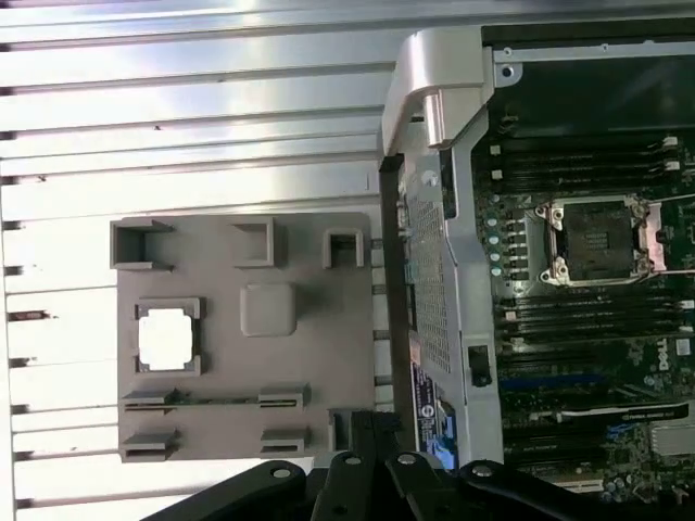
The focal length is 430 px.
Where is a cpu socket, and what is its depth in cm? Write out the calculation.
Position in the image: (602, 243)
Edge pixels: (546, 244), (659, 236)
Size in the image = √((659 − 546)² + (244 − 236)²) = 113 px
Real size ≈ 9.3 cm
Distance from the camera = focal length × real size / size in the image = 430 × 9.3 / 113 = 35.4 cm
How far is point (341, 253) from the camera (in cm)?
36.1
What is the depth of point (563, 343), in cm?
35.9
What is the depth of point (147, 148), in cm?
37.8
